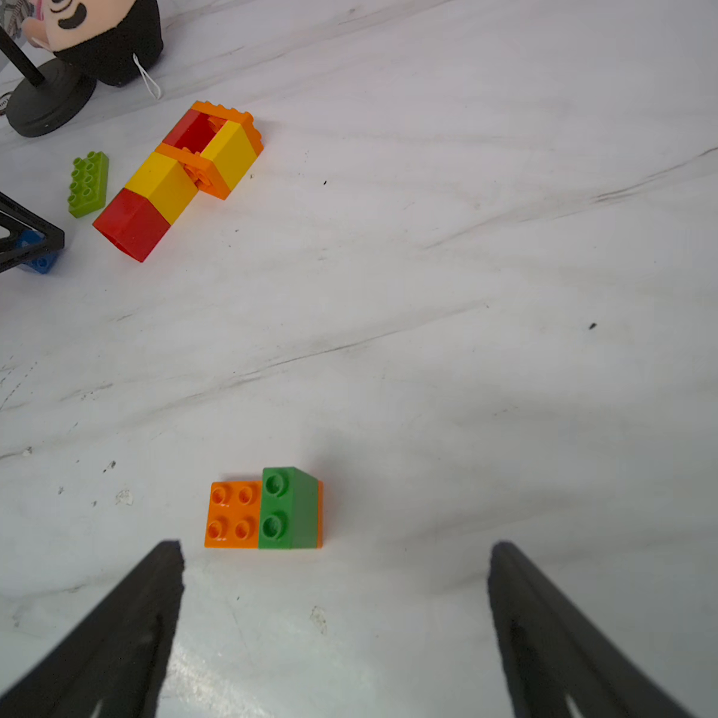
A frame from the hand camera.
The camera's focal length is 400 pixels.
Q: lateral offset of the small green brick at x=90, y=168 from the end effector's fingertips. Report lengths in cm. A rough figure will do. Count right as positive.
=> -23
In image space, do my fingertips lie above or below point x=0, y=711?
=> above
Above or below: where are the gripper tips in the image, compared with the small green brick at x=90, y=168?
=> below
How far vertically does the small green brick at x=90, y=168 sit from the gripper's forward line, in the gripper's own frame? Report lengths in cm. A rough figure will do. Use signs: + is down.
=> -6
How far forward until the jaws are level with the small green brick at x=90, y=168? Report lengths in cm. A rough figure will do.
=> 34
